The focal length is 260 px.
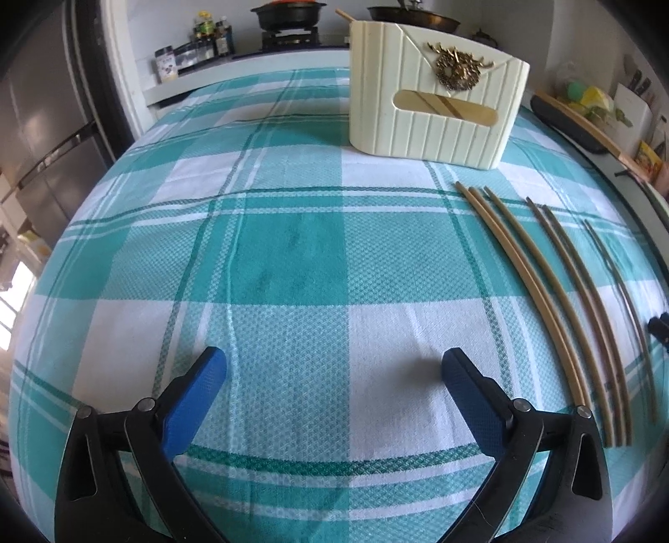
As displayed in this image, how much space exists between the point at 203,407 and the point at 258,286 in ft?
0.233

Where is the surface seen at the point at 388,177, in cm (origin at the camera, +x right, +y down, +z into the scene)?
(4.5, -8.0, 19.4)

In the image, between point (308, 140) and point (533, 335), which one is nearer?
point (533, 335)

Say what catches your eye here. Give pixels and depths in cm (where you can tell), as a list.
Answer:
- teal plaid tablecloth [293, 259]: 14.7 cm
- fridge [38, 138]
- cream utensil holder [435, 100]: 16.3 cm

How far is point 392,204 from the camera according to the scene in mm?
175

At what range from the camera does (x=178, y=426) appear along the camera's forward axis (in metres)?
0.062

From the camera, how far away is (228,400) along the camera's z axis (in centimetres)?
10.1

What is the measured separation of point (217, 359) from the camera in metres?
0.102

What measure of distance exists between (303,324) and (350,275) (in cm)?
3.8

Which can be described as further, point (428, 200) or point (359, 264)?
point (428, 200)

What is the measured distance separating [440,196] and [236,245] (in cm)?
15.2

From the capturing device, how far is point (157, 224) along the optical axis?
0.170m

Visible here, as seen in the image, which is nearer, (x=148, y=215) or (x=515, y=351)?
(x=515, y=351)

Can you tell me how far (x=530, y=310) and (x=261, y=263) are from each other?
165 mm

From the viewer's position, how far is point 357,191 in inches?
7.18

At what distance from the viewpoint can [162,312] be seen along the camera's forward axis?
0.125 m

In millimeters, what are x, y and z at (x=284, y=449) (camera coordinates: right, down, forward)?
(-20, 72, 89)

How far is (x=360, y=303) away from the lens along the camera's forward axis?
0.427ft
